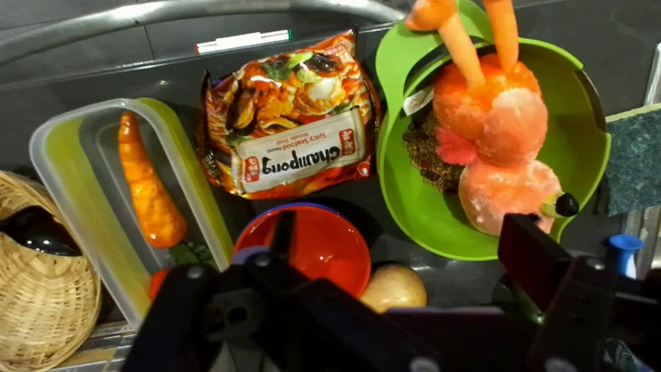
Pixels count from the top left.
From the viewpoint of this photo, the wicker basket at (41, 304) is 42.7 centimetres away.
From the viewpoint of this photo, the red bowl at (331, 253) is 42.1 centimetres away.
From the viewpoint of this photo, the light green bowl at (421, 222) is 37.8 centimetres away.
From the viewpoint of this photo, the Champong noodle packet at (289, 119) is 33.3 centimetres away.
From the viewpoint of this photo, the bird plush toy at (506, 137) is 27.6 centimetres away.
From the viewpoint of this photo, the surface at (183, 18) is 41.0 centimetres away.
